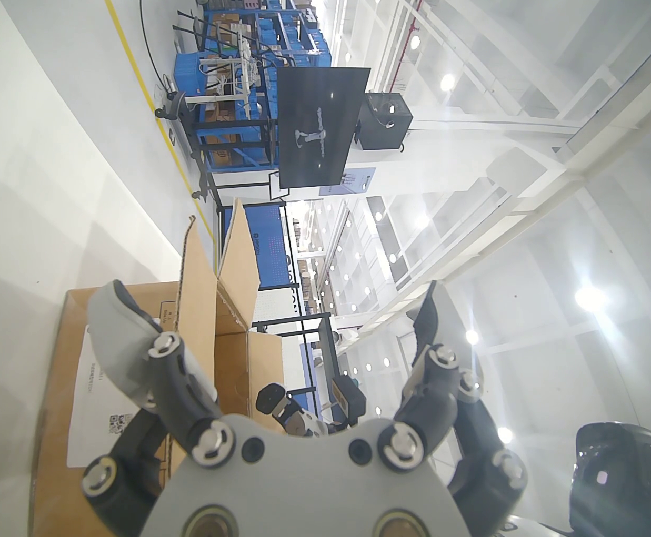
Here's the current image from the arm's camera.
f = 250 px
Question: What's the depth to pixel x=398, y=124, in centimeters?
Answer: Roughly 345.8 centimeters from the viewpoint.

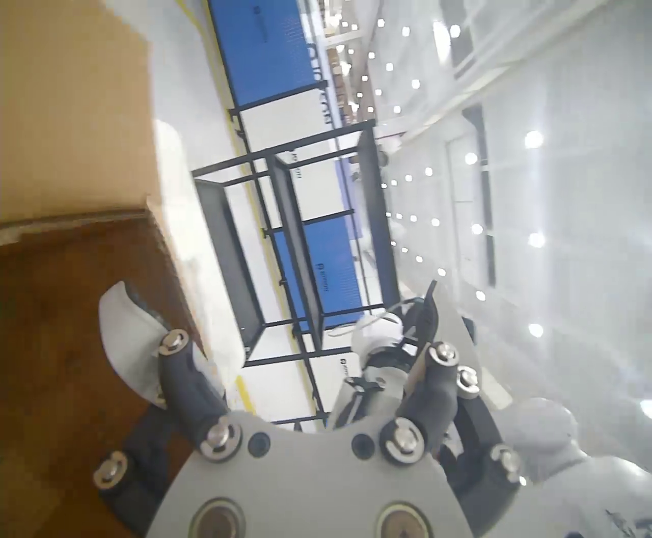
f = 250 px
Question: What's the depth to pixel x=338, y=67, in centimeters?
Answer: Roughly 428.4 centimeters from the viewpoint.

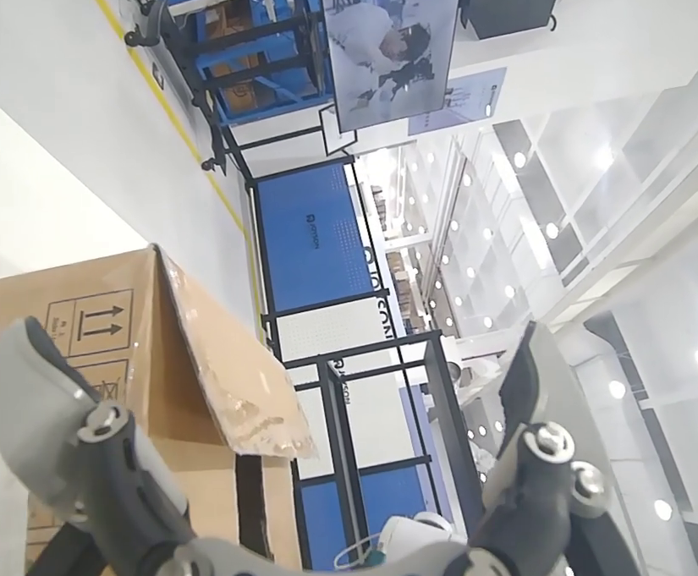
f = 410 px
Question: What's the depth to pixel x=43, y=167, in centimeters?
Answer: Roughly 35.8 centimeters from the viewpoint.

